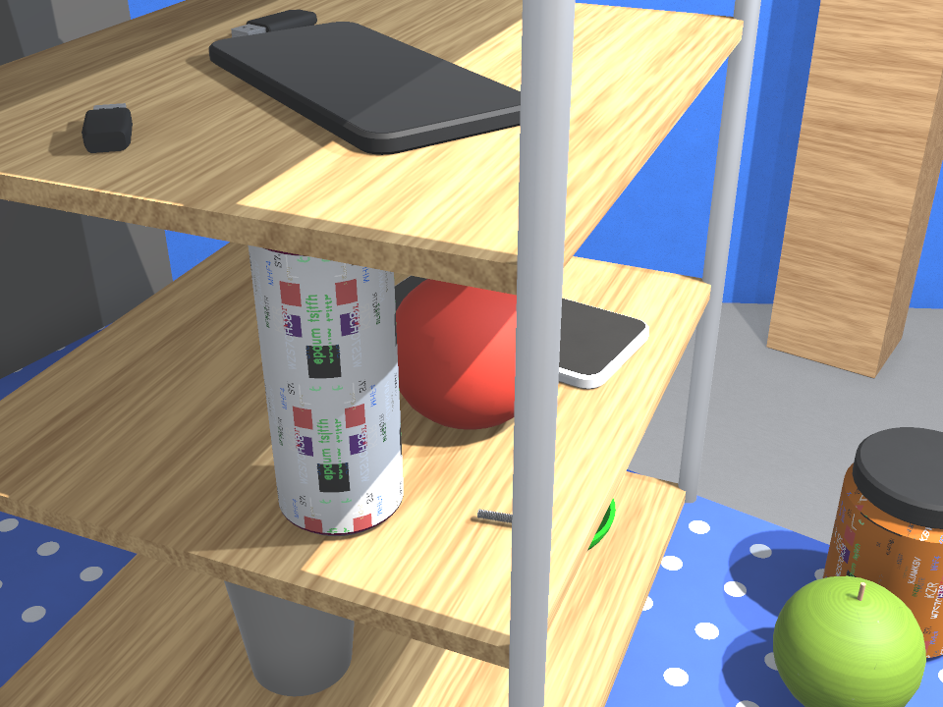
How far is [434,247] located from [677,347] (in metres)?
0.283

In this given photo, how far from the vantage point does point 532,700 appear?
0.390m

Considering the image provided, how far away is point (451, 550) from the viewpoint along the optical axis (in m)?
0.436

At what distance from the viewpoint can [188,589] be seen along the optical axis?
0.638 meters

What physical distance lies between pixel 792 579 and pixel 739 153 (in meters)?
0.260

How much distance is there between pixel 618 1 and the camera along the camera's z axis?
8.308ft

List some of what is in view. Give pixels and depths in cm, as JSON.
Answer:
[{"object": "plug", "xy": [276, 23], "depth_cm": 53.1}, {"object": "can", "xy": [330, 389], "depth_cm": 40.3}]

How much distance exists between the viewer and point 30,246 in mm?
849

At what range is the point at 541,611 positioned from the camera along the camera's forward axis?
369 mm

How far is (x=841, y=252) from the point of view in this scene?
2.484m

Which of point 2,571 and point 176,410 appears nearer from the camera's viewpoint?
point 176,410

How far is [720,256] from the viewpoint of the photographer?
0.629 metres

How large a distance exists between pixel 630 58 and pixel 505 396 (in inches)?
6.60

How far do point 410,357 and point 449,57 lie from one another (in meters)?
0.143

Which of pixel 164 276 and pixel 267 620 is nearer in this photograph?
pixel 267 620

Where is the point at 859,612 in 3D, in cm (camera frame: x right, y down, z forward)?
(19.3, 12.9, 53.8)

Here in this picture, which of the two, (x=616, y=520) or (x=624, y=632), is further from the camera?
(x=616, y=520)

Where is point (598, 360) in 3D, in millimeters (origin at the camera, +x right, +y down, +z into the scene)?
(65, 4, 548)
